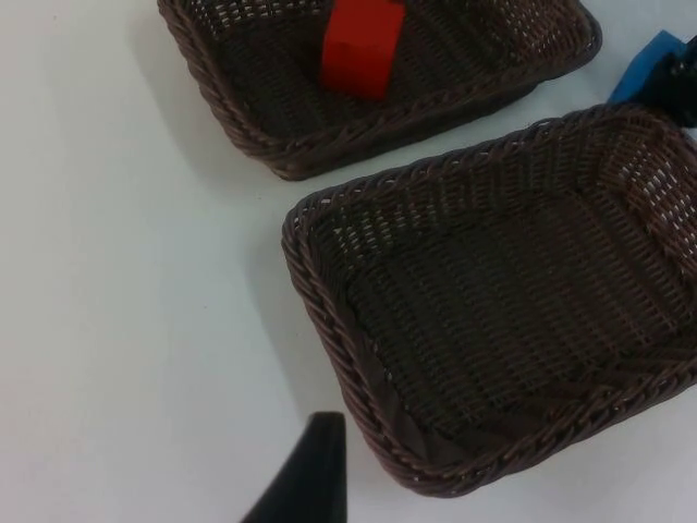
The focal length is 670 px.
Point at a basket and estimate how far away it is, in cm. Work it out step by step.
Pixel: (497, 289)
Edges: (473, 148), (567, 445)
Apparent size = √((567 − 473)² + (445 − 148)²) = 312 px
Physical size ≈ 19.5 cm
Distance from the camera = focal length × physical size ÷ apparent size = 670 × 19.5 ÷ 312 = 41.9 cm
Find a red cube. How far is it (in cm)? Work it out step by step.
Pixel: (362, 37)
Edges: (325, 36), (394, 53)
Apparent size = √((394 − 325)² + (53 − 36)²) = 71 px
Physical size ≈ 5.0 cm
Distance from the camera = focal length × physical size ÷ apparent size = 670 × 5.0 ÷ 71 = 47.2 cm
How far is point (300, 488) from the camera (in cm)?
8.6
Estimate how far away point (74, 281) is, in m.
0.435
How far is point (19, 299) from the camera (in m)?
0.426
